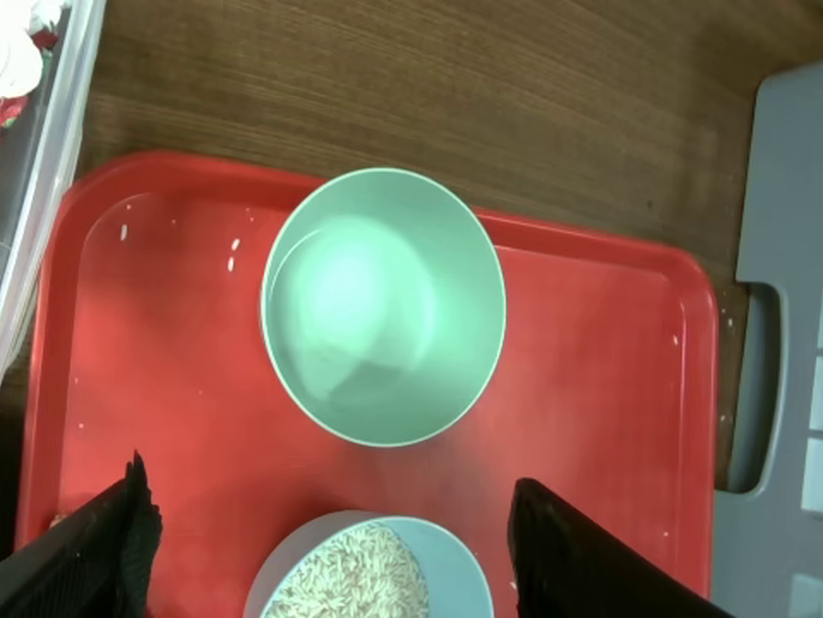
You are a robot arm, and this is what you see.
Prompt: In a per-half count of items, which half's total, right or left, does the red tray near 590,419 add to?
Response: right

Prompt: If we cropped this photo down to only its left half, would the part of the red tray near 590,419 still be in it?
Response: no

